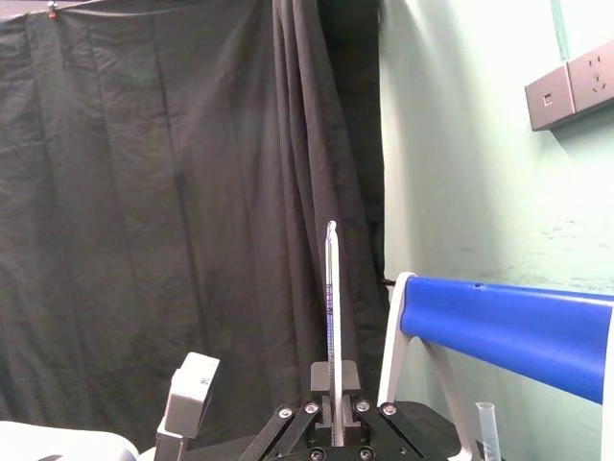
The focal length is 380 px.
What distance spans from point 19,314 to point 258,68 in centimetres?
105.4

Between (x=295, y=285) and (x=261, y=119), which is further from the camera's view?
(x=261, y=119)

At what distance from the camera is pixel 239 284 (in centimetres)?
114.4

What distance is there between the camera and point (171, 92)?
1162 millimetres

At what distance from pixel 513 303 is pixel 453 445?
36.8 cm

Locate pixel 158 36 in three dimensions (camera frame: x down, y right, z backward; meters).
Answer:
(-0.625, -0.474, -1.167)

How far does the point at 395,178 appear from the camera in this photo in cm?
128.4

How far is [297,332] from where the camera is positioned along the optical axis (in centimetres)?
99.6

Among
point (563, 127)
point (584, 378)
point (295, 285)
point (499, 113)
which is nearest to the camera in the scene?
point (584, 378)

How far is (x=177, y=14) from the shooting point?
3.838 feet

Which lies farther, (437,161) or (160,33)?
(160,33)

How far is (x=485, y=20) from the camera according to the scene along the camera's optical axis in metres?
0.808

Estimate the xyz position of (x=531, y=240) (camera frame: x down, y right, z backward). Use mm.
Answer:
(8, 451, -768)

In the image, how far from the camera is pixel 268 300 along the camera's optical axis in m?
1.110

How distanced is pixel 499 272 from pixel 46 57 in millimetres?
1452

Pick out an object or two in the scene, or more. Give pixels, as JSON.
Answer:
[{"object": "thermometer", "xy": [331, 307]}]

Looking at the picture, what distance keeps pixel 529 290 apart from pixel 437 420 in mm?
441

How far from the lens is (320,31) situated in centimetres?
95.3
